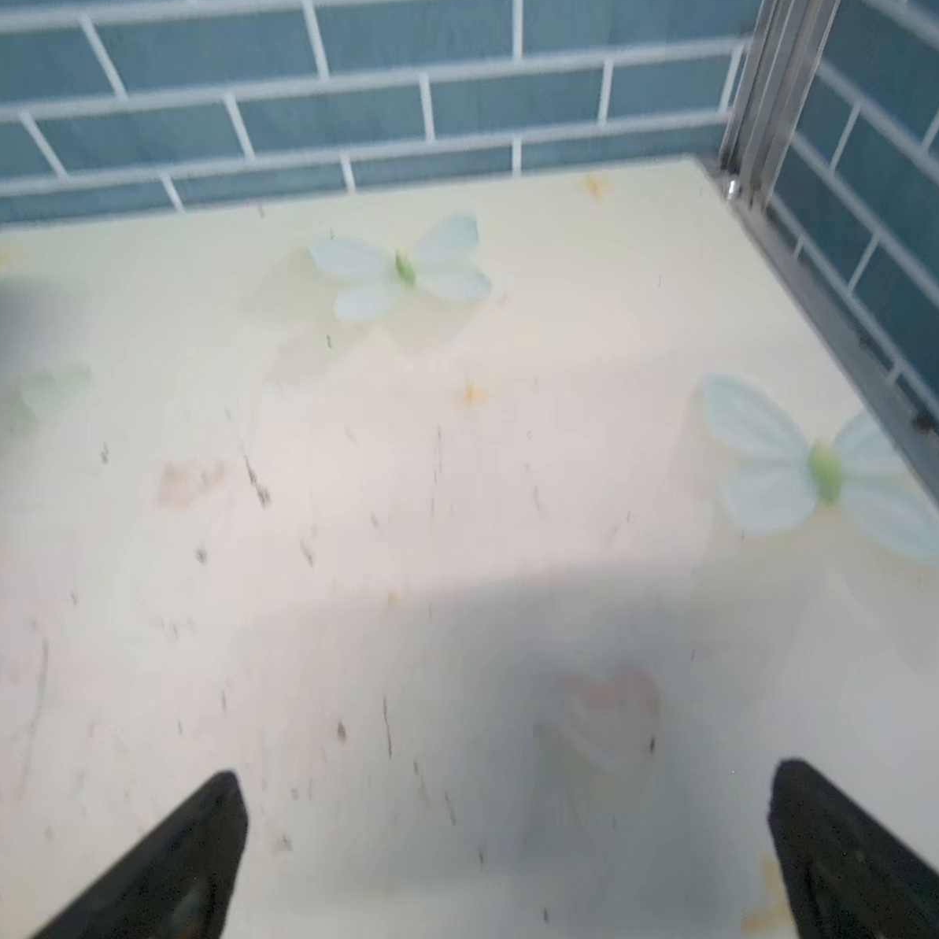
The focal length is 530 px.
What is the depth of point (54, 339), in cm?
28.1
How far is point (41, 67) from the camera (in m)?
0.316
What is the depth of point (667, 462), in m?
0.234
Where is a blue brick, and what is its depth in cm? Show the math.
Pixel: (386, 35)
Edge pixels: (323, 39), (510, 26)
Size in pixels = sqrt((510 - 323)^2 + (39 - 26)^2) = 187 px
Actual size ≈ 11.7 cm
Depth = focal length * actual size / size in pixels = 530 * 11.7 / 187 = 33.2 cm
